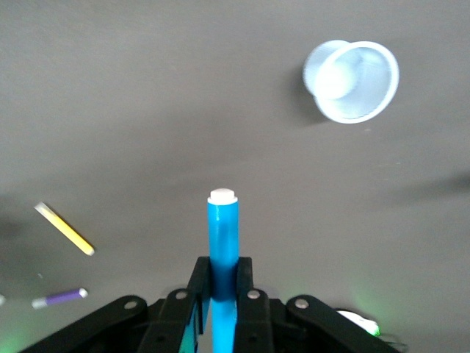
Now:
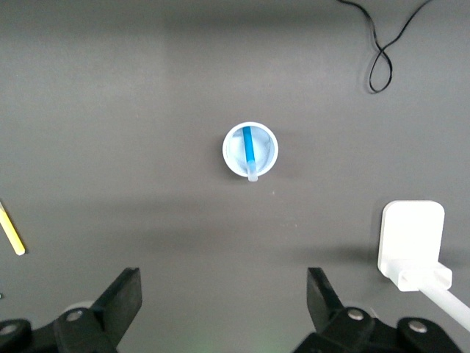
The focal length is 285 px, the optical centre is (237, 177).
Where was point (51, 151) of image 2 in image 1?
[81, 139]
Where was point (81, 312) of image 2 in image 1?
on the gripper
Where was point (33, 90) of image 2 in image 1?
[29, 66]
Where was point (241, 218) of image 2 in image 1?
[329, 168]
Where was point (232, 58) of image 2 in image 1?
out of view
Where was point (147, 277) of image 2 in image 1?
hidden
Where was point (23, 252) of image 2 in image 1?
[92, 251]
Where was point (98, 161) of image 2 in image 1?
[140, 139]
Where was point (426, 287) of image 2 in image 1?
out of view
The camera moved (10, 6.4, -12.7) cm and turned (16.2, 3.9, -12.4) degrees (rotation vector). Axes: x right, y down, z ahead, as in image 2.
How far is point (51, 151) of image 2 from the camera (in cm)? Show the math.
Same point in image 1: (81, 139)
Lens distortion: small
With the camera's turn undone = (81, 139) rotated by (-16.2, -3.9, 12.4) degrees = (61, 184)
Parallax in y = 184 - 151 = 33 px
Pixels from centre = 184 - 177 = 7 px
Depth = (focal length * move down - pixels from centre * move ahead) / parallax = (285 * 6.4 - 7 * (-12.7)) / 33 = (1824 - (-88.9)) / 33 = 1912.9 / 33 = 58.0 cm
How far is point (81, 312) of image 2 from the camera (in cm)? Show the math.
Same point in image 1: it moves with the camera, so can't triangulate
Depth ≈ 10.8 cm
